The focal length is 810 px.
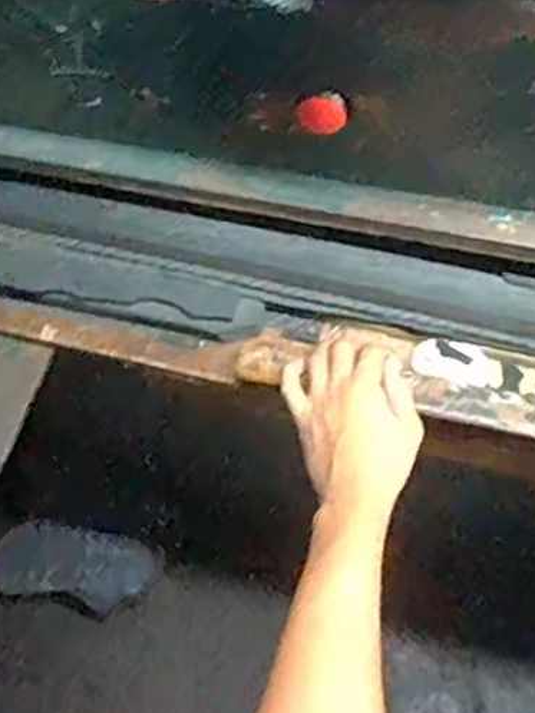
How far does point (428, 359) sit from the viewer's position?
73.3 centimetres

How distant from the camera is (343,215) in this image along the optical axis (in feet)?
2.256

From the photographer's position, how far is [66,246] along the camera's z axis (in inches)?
30.81

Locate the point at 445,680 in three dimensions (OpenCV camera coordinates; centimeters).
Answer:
(28.3, 50.6, 142.9)

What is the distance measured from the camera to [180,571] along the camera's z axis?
5.133 feet

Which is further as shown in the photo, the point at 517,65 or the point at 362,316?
the point at 362,316

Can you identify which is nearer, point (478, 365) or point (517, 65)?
point (517, 65)

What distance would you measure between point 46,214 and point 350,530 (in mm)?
415

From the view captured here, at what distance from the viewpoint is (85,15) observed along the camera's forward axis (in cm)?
61.7

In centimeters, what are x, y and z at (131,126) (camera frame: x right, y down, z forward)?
(-12.1, -20.3, 69.2)

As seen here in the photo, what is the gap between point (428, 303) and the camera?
718 millimetres

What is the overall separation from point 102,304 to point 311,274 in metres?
0.205

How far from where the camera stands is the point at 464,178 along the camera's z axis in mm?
648

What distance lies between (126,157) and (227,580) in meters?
1.048

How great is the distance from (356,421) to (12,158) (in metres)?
0.412

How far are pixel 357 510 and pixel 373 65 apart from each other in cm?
32.4

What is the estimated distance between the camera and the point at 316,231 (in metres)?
0.717

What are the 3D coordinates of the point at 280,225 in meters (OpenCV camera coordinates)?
(0.011, -0.119, 0.724)

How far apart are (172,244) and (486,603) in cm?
95.9

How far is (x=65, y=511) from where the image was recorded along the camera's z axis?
61.28 inches
